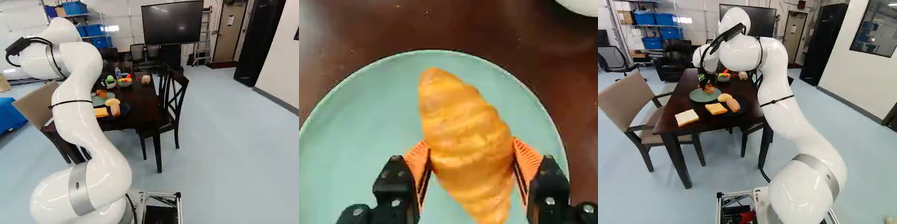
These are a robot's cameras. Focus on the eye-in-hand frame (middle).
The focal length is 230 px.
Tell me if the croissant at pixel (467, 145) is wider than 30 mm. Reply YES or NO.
YES.
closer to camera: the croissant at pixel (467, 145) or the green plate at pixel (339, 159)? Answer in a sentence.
In the depth comparison of the croissant at pixel (467, 145) and the green plate at pixel (339, 159), the closer one is the croissant.
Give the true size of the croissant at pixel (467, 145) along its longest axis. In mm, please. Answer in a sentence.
The maximum extent of the croissant at pixel (467, 145) is roughly 136 mm.
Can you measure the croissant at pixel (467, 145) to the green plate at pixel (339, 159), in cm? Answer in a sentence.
The distance separating the croissant at pixel (467, 145) and the green plate at pixel (339, 159) is roughly 13.1 cm.
